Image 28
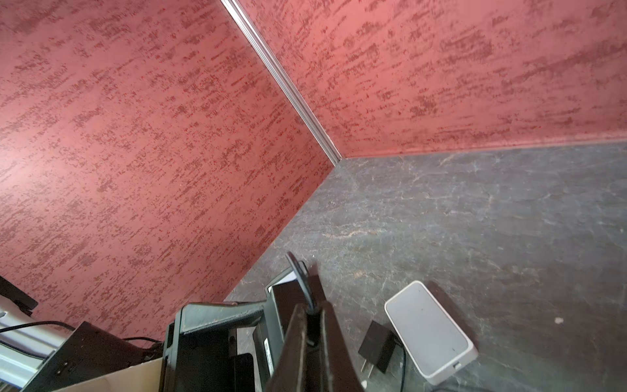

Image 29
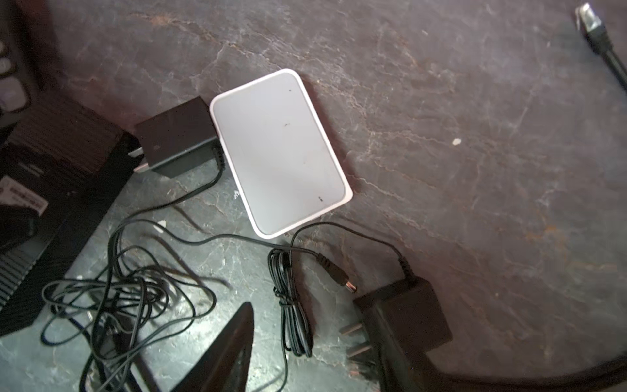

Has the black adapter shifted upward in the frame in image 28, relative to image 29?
no
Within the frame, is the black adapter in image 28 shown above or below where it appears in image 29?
below
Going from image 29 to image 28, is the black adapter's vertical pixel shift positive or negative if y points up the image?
negative
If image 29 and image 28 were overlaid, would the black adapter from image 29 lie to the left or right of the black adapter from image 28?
left
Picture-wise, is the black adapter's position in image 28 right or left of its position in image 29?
right
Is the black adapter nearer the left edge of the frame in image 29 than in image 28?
yes
